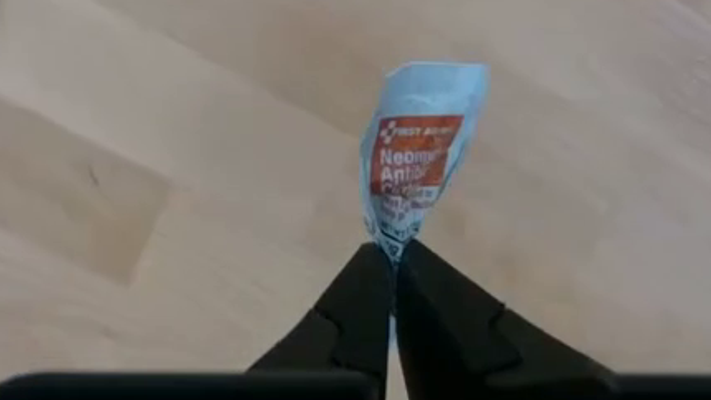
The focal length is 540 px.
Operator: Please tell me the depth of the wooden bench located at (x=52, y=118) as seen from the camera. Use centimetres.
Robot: 18.3 cm
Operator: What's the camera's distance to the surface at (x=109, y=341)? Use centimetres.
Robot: 21.3 cm
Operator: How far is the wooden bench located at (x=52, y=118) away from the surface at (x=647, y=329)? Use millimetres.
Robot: 241 mm
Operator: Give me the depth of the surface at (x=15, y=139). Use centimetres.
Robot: 18.5 cm
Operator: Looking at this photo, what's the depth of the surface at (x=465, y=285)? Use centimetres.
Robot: 8.5 cm
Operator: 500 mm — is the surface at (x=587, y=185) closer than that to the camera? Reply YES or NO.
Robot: YES
